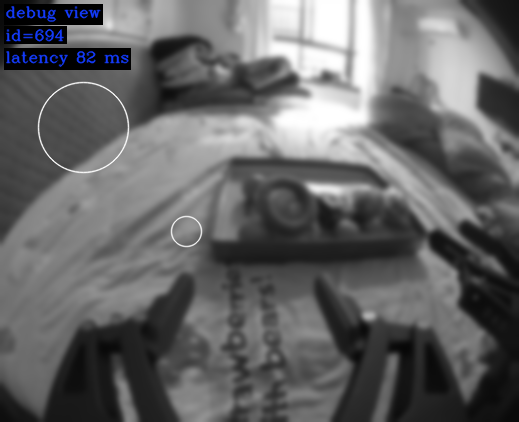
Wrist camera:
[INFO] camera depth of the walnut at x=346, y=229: 228 mm
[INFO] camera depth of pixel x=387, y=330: 62 mm
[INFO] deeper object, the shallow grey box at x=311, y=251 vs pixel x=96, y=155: Pixel x=96, y=155
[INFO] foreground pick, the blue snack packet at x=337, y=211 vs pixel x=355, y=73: The blue snack packet at x=337, y=211
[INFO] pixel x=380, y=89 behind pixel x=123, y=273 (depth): 1816 mm
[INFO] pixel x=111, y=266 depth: 200 mm
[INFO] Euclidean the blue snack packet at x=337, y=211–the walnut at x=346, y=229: 28 mm
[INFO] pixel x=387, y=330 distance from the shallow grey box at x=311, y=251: 154 mm
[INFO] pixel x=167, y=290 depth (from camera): 189 mm
